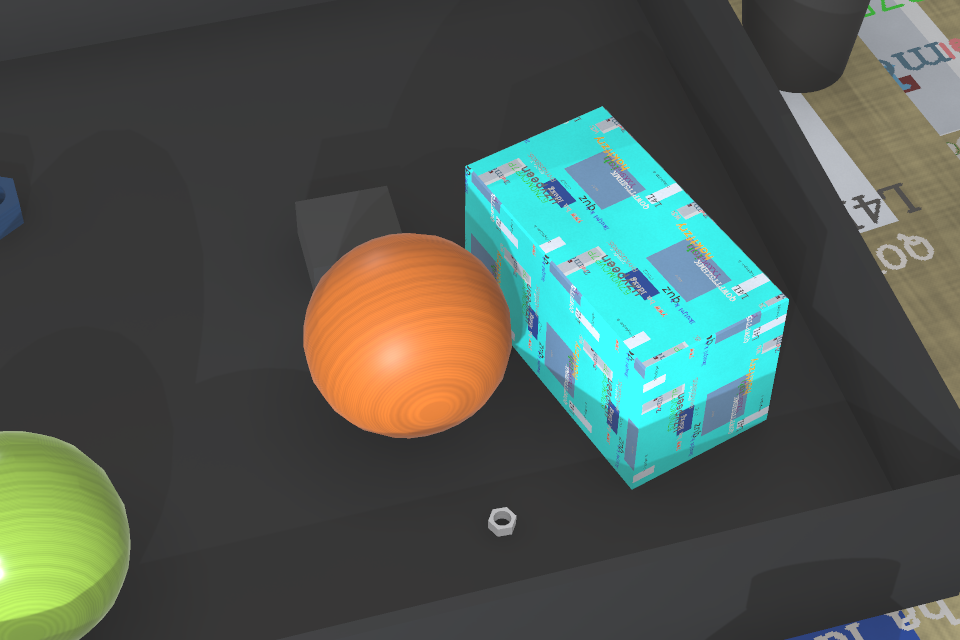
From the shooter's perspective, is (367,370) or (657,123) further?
(657,123)

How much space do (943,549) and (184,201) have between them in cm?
36.4

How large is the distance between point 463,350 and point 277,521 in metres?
0.101

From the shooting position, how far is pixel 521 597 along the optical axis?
0.680m

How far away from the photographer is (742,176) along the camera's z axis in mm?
891

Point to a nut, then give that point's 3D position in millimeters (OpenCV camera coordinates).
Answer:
(502, 515), at (9, 76, 784)

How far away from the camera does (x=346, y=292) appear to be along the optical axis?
0.763m

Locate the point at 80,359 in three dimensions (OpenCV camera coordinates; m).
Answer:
(-0.165, 0.016, 0.836)

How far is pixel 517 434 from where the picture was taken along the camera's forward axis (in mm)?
813

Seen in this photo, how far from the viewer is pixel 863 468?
0.803m

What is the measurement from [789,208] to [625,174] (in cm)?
8.2

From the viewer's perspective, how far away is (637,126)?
0.929m

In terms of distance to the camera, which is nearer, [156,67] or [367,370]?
[367,370]

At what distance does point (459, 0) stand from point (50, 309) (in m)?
0.263

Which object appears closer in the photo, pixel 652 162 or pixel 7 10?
pixel 652 162

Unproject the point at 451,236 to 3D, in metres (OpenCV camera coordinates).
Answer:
(-0.012, -0.036, 0.883)

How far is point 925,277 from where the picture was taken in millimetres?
874

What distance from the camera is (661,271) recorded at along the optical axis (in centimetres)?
77.0
